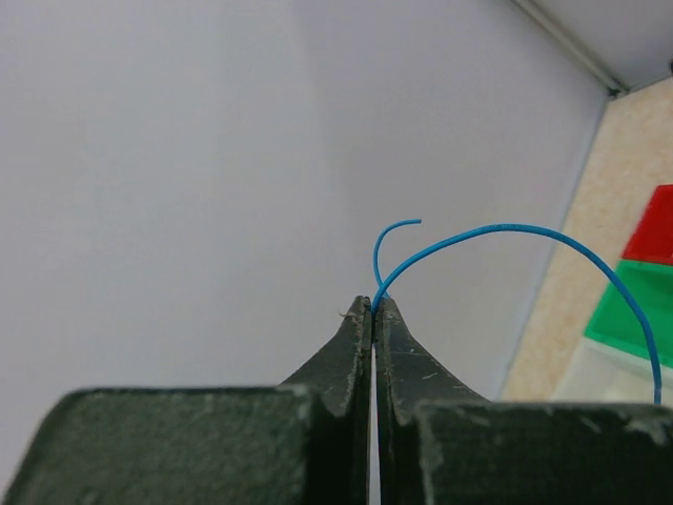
camera to the spot at pixel <272, 336> longer than camera to the spot at pixel <538, 142>? Yes or no? No.
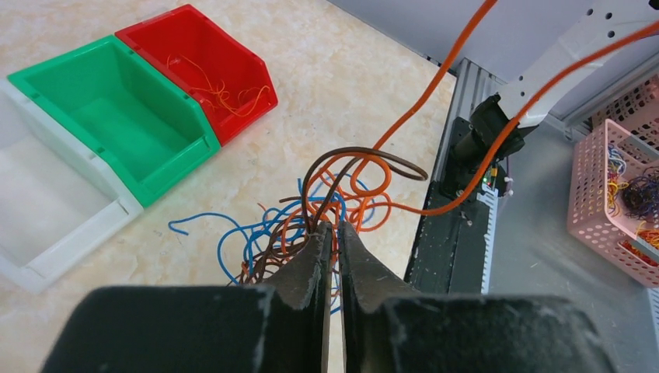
camera to the spot at pixel <116, 78> longer than camera to the spot at pixel <434, 243>? Yes or no? No.
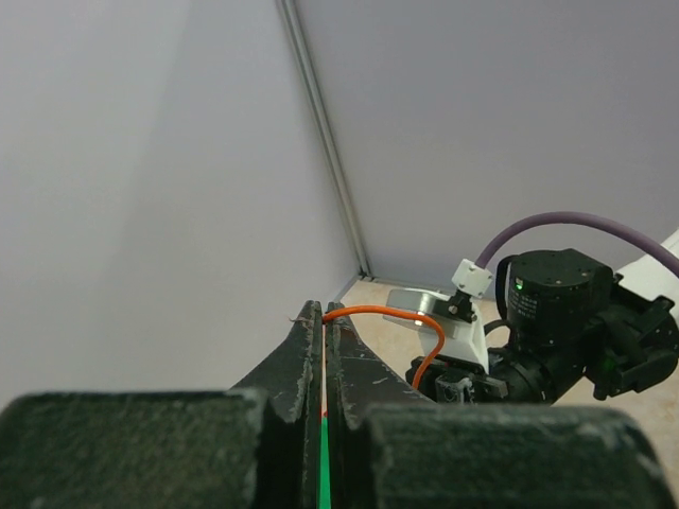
camera to the spot at pixel <134, 190> longer than camera to the spot at pixel <353, 60>? Yes or no? No.
